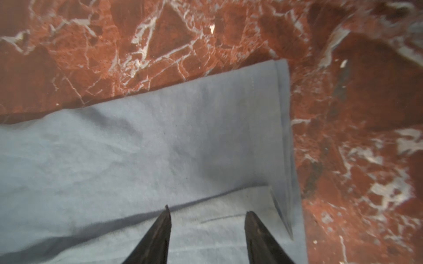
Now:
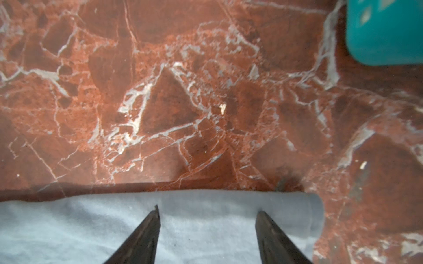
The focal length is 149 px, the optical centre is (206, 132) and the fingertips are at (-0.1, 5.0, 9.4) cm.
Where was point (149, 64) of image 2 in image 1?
[154, 2]
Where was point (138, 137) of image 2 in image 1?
[146, 62]
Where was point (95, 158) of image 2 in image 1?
[113, 83]
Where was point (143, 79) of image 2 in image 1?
[150, 14]
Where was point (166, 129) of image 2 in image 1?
[167, 52]
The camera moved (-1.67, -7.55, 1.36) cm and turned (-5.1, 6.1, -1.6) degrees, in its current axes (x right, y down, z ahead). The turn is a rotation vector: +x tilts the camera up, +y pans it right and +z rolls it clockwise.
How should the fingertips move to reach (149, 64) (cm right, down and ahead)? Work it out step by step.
Same point in image 1: (154, 2)
Lens distortion: small
Without the rotation = (154, 2) rotated by (5.1, -6.1, 1.6) degrees = (134, -32)
Shift in y = -32 - 64 = -96 px
Pixels from centre = -32 - 132 = -164 px
Depth = (focal length · move down - pixels from centre · move ahead) / shift = (149 · (-7.55) - (-164) · 1.36) / (-96) = (-1124.95 - (-223.04)) / (-96) = -901.91 / (-96) = 9.4 cm
Right of the camera ≈ -3.6 cm
Down from the camera ≈ -4.0 cm
From the fingertips = (right, down, depth) - fingertips = (-3.6, -4.0, 9.4) - (-0.1, 5.0, 9.4) = (-3.5, -9.0, 0.0) cm
Would closing now pinch that exact spot? no
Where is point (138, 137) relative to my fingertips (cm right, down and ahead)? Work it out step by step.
Same point in image 1: (146, 62)
Lens distortion: small
Without the rotation = (146, 62) rotated by (5.1, -6.1, 1.6) degrees = (125, 39)
Shift in y = 39 - 137 = -98 px
Pixels from centre = 39 - 132 = -93 px
Depth = (focal length · move down - pixels from centre · move ahead) / shift = (149 · (-7.55) - (-93) · 1.36) / (-98) = (-1124.95 - (-126.48)) / (-98) = -998.47 / (-98) = 10.2 cm
Right of the camera = (x - centre x) · depth / focal length = (138 - 206) · 10.2 / 149 = -4.7 cm
Down from the camera = (y - centre y) · depth / focal length = (137 - 132) · 10.2 / 149 = 0.3 cm
From the fingertips = (right, down, depth) - fingertips = (-4.7, 0.3, 10.2) - (-0.1, 5.0, 9.4) = (-4.6, -4.7, 0.8) cm
Would closing now pinch that exact spot? no
